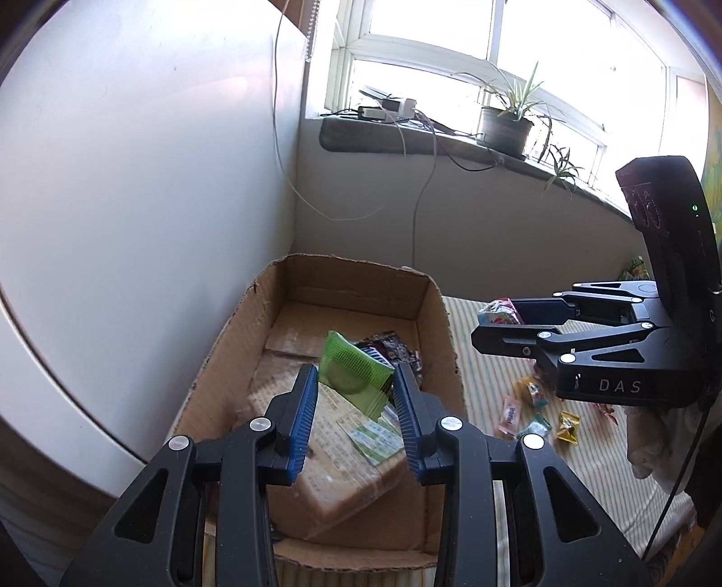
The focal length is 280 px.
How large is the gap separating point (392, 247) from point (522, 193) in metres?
0.37

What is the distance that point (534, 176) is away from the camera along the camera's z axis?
1.769ft

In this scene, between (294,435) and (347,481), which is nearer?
(294,435)

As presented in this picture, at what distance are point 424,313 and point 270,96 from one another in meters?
0.38

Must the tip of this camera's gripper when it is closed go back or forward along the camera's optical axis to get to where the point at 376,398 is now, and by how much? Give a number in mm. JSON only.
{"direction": "back", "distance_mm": 18}

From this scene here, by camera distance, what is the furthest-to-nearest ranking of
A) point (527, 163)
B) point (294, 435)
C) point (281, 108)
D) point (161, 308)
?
point (527, 163)
point (281, 108)
point (161, 308)
point (294, 435)

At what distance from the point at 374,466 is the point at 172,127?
27.9 centimetres

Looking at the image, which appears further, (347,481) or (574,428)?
(574,428)

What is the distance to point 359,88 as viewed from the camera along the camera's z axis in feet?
2.74

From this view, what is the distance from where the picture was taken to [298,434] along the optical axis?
75mm

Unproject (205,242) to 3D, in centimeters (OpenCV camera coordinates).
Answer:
(-15.3, -5.9, 25.1)

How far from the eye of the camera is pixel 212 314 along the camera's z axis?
0.29 m

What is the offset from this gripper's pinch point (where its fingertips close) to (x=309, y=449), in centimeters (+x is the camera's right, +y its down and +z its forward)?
(-2.8, 5.7, 2.1)

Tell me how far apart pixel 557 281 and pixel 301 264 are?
0.81m

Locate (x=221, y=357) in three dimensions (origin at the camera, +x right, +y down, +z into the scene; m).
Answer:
(-0.096, 0.041, 0.179)

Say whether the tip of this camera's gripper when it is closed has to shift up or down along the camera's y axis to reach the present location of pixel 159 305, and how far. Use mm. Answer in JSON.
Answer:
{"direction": "up", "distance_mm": 30}

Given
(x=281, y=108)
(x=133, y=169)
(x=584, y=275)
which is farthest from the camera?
(x=584, y=275)

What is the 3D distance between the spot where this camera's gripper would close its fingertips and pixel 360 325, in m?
0.16

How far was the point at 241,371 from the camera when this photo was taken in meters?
0.21

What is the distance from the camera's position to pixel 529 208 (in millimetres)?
588

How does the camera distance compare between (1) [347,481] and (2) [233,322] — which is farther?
(2) [233,322]

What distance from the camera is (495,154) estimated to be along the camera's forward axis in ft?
1.71

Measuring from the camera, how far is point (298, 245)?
0.70 m

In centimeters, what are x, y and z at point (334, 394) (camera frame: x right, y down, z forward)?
(-1.4, 6.4, 18.1)

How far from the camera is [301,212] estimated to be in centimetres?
64.3

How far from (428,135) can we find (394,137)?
76mm

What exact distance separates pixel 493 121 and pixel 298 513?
2.571 feet
